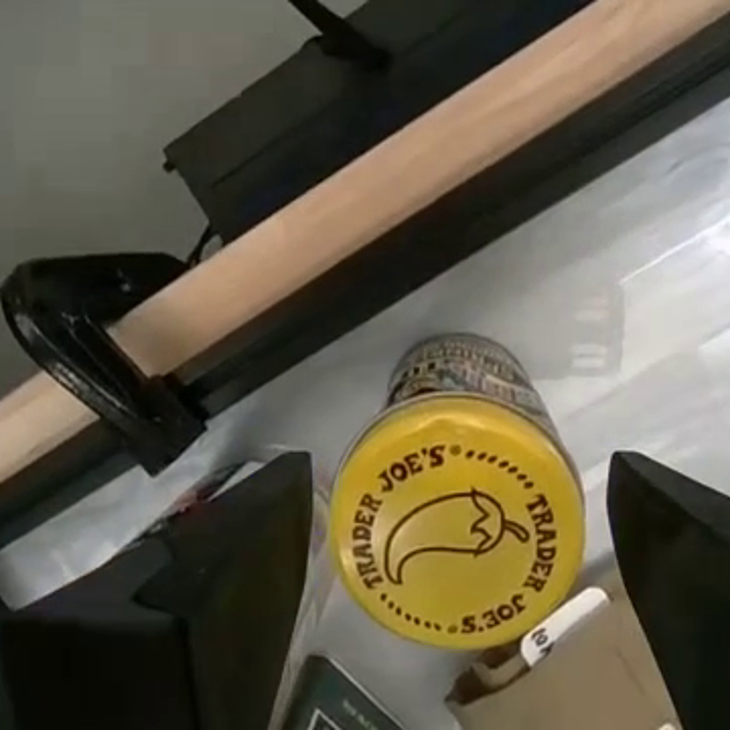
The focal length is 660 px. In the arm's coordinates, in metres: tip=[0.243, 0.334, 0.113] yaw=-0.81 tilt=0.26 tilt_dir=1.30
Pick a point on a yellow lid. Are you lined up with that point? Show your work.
Yellow lid: at (455, 497)
Spot straight below the gripper: (470, 473)
Offset right in the picture ≈ -0.003 m
Offset up in the picture ≈ -0.004 m
Picture right, in the arm's axes = (cos(yaw), sin(yaw)) = (cos(-0.81), sin(-0.81)) = (0.689, -0.724)
Picture up, in the arm's axes = (-sin(yaw), cos(yaw)) = (0.724, 0.689)
Move = offset right × picture right + offset up × picture up = -0.003 × (0.689, -0.724) + (-0.004) × (0.724, 0.689) = (-0.005, -0.001) m
New position = tip + move = (0.243, 0.334) + (-0.005, -0.001) = (0.238, 0.333) m
Length of the move = √((-0.005)² + (-0.001)²) = 0.005 m
Lined up (within 0.02 m)? 0.005 < 0.02, so yes
